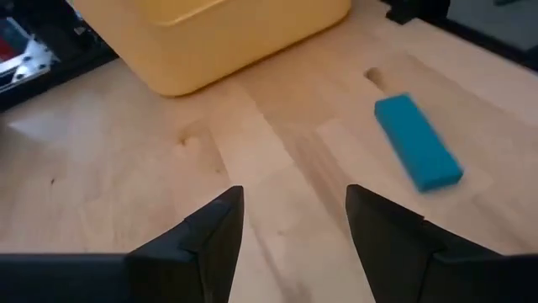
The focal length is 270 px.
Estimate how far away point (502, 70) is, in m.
0.202
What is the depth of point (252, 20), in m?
0.242
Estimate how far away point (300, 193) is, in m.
0.181
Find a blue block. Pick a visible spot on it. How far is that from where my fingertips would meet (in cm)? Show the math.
Where the fingertips would meet: pixel (296, 202), depth ≈ 11.0 cm
Blue block: pixel (417, 151), depth ≈ 16.3 cm
Forward = object depth - fingertip depth = 16.3 - 11.0 = 5.3 cm
Right of the fingertips ≈ 7.8 cm
Down from the fingertips ≈ -2.1 cm
Distance = √(forward² + right² + down²) = √(5.3² + 7.8² + (-2.1)²) = 9.7 cm
